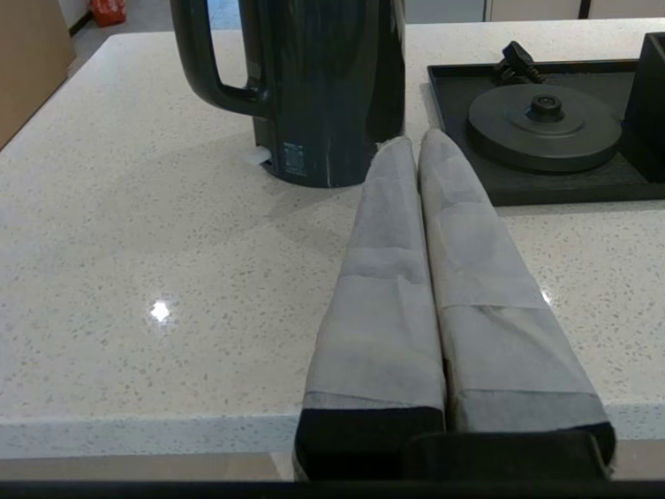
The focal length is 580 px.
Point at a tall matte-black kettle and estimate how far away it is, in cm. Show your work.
Location: (319, 22)
Endpoints: (174, 29), (403, 30)
Apparent size = √((403 - 174)² + (30 - 29)²) = 229 px
Real size ≈ 17.2 cm
Distance from the camera = focal length · real size / apparent size = 580 · 17.2 / 229 = 43.6 cm
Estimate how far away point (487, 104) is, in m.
0.567
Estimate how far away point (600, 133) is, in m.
0.520
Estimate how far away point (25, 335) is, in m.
0.373
